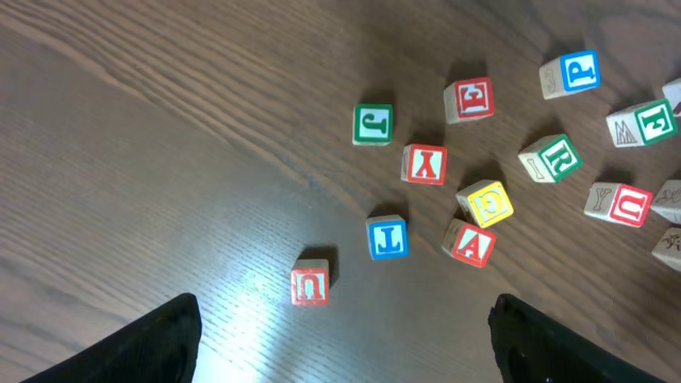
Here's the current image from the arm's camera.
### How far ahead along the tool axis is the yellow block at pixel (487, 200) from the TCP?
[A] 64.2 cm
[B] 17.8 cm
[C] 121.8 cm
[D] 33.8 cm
[B] 17.8 cm

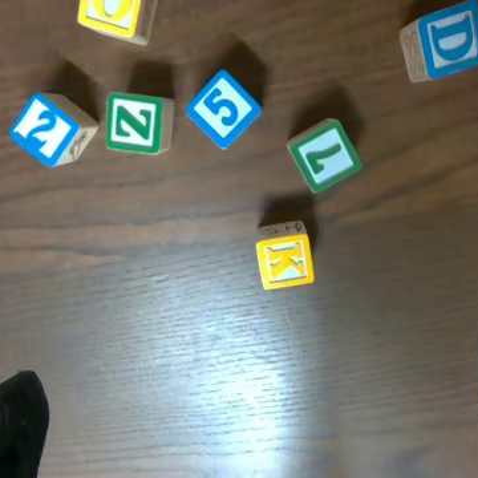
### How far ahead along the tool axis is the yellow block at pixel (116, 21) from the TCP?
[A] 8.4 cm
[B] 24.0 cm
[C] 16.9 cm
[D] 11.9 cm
[C] 16.9 cm

